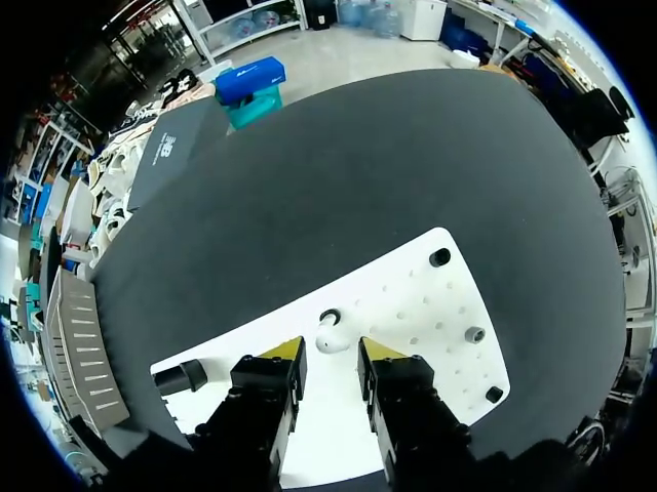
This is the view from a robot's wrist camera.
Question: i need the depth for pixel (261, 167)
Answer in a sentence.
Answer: In this image, the depth of pixel (261, 167) is roughly 17.1 cm.

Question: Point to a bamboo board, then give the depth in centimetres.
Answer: I can't see the bamboo board here.

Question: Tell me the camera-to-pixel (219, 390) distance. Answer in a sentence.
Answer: The z-distance from the camera to pixel (219, 390) is 13.1 cm.

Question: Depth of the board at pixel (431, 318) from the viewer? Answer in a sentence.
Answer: The camera sees the board at pixel (431, 318) at a depth of 12.8 cm.

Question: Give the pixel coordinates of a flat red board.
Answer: I can't find the flat red board in this picture.

